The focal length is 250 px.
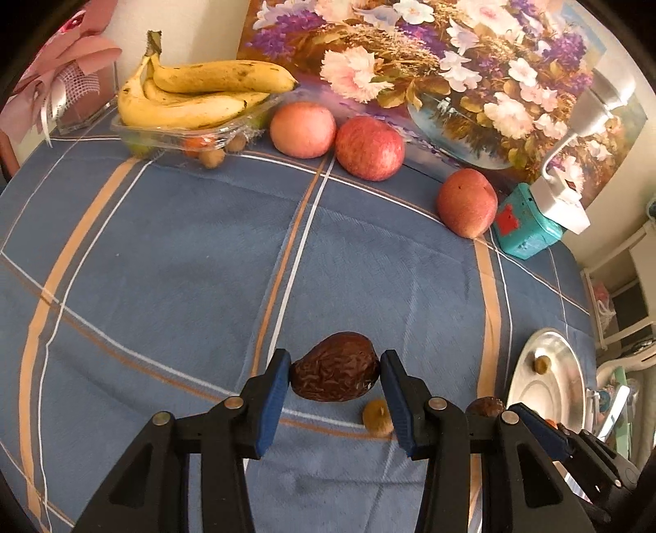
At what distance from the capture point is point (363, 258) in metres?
0.21

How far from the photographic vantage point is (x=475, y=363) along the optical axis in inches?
8.01

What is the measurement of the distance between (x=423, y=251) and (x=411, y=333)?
0.09 metres

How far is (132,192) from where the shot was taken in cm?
18.2

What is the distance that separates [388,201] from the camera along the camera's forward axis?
0.25 meters

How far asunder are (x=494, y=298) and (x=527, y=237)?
10.8 cm

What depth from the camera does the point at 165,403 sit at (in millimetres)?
131

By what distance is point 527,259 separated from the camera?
30.6 cm

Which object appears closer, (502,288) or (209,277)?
(209,277)

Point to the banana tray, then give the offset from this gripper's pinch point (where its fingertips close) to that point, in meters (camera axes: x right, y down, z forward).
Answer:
(185, 135), offset (-0.132, -0.172, 0.037)

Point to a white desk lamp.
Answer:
[562,201]

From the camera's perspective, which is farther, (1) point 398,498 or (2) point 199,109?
(2) point 199,109

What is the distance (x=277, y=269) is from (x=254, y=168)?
119mm

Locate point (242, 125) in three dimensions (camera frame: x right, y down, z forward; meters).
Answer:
(-0.083, -0.151, 0.187)

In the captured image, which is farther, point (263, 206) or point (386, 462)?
point (263, 206)

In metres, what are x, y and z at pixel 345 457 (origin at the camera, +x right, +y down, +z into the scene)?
(0.010, 0.120, 0.149)

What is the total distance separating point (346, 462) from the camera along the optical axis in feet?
0.48

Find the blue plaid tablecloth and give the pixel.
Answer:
(164, 267)

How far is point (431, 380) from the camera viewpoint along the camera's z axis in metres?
0.19

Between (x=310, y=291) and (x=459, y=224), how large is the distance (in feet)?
0.60
